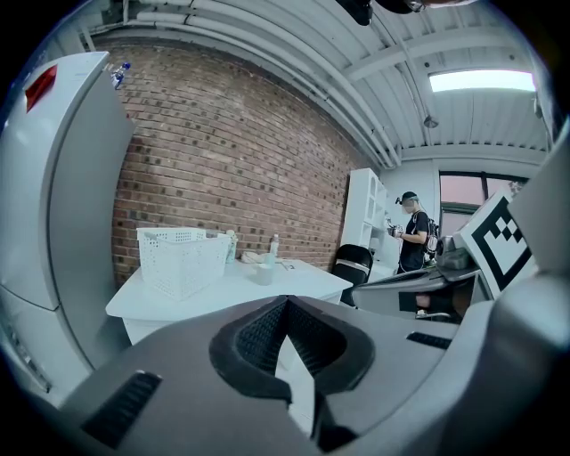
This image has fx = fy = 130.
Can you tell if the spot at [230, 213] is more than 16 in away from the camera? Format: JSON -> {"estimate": true}
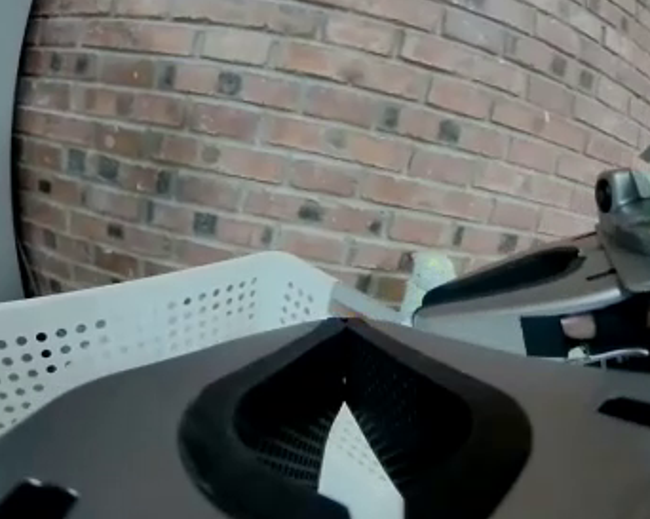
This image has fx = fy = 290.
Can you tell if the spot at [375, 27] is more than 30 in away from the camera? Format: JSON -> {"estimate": false}
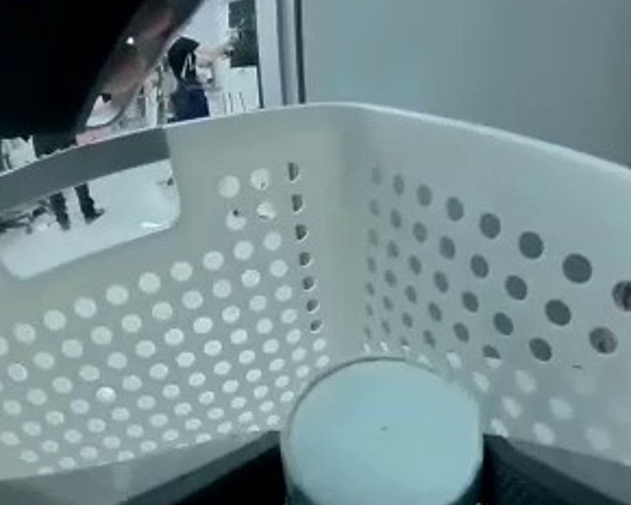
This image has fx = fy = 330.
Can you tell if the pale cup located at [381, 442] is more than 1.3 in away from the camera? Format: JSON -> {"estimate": true}
